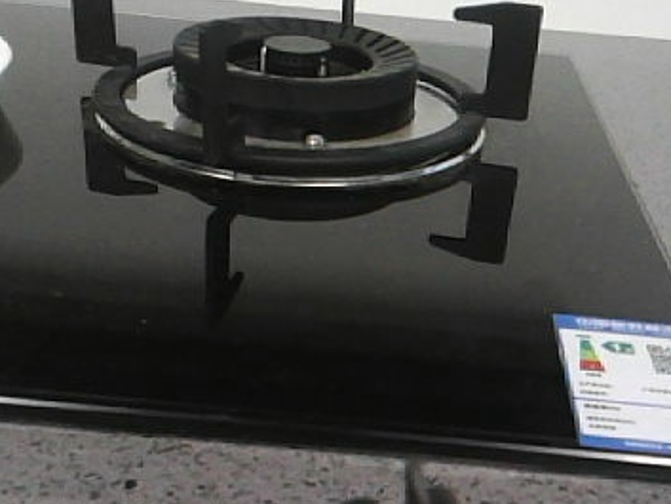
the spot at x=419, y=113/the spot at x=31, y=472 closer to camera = the spot at x=31, y=472
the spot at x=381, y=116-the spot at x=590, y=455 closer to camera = the spot at x=590, y=455
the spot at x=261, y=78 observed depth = 15.0 inches
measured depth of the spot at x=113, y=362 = 9.8 inches
